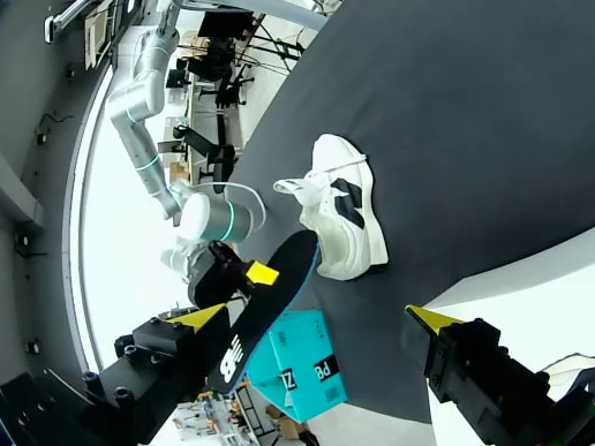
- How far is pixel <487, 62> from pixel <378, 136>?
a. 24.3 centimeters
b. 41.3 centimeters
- a.
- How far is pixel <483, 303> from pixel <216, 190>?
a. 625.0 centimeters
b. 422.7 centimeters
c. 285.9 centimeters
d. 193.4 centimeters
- c.
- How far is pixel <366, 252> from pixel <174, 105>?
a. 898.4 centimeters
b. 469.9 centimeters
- b.
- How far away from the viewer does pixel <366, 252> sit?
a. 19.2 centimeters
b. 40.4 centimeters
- b.
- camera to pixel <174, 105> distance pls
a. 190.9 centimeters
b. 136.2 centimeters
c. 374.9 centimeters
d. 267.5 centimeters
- c.
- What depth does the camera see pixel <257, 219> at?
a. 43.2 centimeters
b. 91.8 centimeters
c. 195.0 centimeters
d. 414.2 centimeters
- b.
